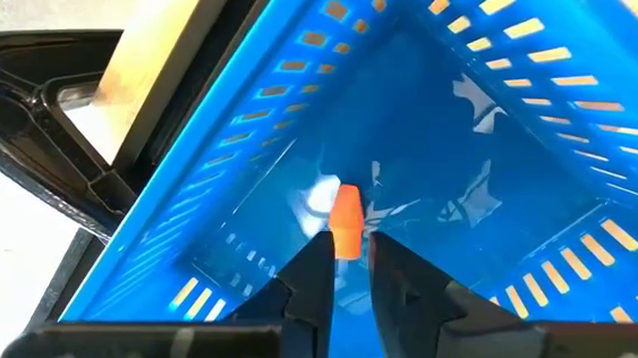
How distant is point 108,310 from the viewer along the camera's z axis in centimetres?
11.3

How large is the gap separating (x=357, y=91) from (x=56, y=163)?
9.4cm

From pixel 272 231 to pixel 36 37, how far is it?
10.3cm

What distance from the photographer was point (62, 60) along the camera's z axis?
0.13 meters

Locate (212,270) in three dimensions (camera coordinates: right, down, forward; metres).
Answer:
(-0.043, 0.037, 0.149)

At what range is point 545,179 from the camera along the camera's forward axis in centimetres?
11.0

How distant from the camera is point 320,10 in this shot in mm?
71

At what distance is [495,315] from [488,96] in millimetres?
69

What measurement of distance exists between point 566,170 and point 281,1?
97mm

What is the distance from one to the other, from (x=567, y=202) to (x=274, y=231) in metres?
0.10

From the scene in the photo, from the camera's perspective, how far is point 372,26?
9.9 centimetres

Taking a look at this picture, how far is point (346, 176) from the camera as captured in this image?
0.402ft

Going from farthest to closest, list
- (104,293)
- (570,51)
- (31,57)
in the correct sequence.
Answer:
(31,57)
(104,293)
(570,51)

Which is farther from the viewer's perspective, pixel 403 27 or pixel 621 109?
pixel 403 27

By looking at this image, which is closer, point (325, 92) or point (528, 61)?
point (528, 61)

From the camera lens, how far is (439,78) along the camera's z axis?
0.11m

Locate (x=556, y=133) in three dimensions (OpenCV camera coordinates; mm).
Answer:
(64, -12, 97)

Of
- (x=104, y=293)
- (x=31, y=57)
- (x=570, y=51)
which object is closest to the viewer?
(x=570, y=51)

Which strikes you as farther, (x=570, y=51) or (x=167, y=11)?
(x=167, y=11)

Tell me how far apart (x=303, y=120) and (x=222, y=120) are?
45 mm

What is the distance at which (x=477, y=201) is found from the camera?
0.383 feet

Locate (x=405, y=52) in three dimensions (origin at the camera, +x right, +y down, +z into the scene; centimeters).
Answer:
(2.5, -3.6, 10.6)

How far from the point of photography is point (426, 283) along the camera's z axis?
0.07m
